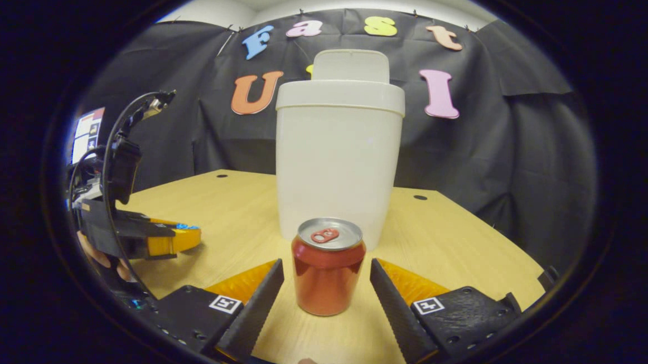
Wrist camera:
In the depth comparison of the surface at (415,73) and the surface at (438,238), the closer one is the surface at (438,238).
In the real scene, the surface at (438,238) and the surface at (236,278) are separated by 38.3 centimetres, point to point.
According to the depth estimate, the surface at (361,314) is 14.4 centimetres from the camera.
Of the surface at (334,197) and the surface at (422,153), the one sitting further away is the surface at (422,153).
